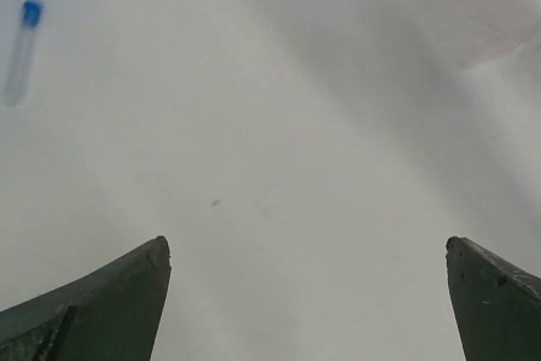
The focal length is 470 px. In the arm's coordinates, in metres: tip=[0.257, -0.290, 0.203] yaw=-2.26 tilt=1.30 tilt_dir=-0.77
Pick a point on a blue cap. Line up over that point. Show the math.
Blue cap: pixel (33, 6)
Spot straight below the gripper: (232, 326)
Gap right in the image ≈ -0.165 m
Gap up in the image ≈ 0.225 m
Image right, in the arm's axes = (cos(yaw), sin(yaw)) = (cos(-2.26), sin(-2.26)) = (-0.636, -0.772)
Image up, in the arm's axes = (-sin(yaw), cos(yaw)) = (0.772, -0.636)
Move = gap right × image right + gap up × image up = -0.165 × (-0.636, -0.772) + 0.225 × (0.772, -0.636) = (0.279, -0.016) m
New position = tip + move = (0.257, -0.290) + (0.279, -0.016) = (0.536, -0.306) m
Length of the move = √(0.279² + (-0.016)²) = 0.279 m
Lined up to begin with (within 0.02 m)? 0.279 ≥ 0.02, so no
